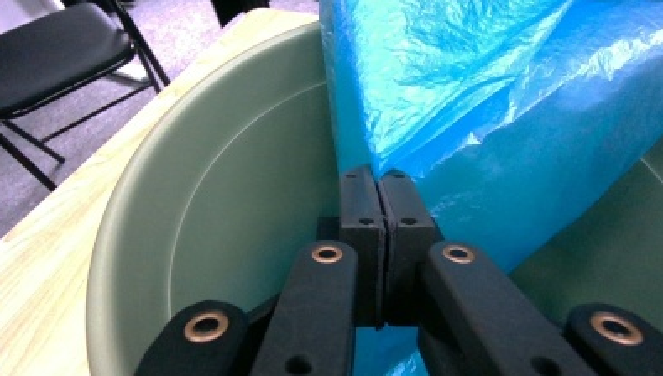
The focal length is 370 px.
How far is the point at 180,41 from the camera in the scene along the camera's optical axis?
5.770 feet

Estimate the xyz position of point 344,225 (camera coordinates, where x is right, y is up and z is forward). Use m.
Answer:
(0.003, -0.008, 0.081)

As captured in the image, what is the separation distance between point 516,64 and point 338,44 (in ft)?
0.216

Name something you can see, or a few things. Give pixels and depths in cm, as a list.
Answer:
- pot wall [217,200]: 17.4 cm

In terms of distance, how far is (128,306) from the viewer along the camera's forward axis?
0.114 meters

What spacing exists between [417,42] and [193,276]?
0.438ft

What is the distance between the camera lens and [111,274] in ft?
0.373

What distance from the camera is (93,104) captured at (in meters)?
1.510

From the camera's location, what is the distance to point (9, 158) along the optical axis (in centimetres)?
138.3

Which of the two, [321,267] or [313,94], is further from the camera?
[313,94]

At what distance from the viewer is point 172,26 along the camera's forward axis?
1.859 meters

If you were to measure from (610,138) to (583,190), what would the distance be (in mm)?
20

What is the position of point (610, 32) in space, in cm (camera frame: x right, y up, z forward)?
(9.7, 5.4, 12.4)

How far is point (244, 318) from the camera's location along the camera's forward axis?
60mm

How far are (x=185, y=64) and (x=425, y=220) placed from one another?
1.777m

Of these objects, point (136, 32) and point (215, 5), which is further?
point (215, 5)

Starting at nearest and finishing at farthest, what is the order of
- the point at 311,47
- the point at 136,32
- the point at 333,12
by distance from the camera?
the point at 333,12 < the point at 311,47 < the point at 136,32

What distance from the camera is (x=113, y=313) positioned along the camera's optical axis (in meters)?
0.107
